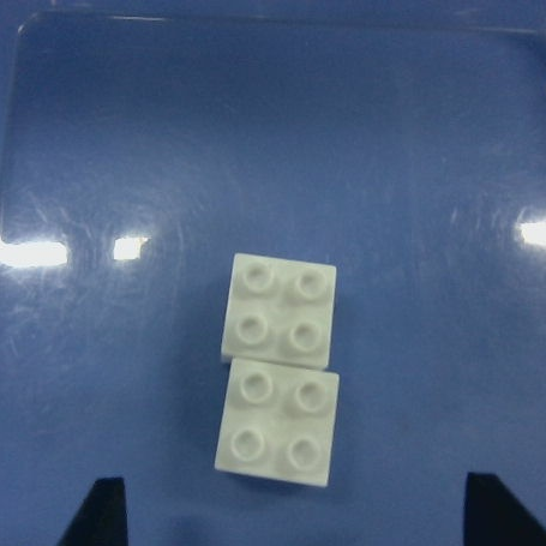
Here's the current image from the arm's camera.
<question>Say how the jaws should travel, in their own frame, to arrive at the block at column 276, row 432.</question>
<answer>left by 0.005 m, up by 0.018 m, back by 0.000 m</answer>
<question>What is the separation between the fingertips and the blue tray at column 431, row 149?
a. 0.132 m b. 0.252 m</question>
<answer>a. 0.132 m</answer>
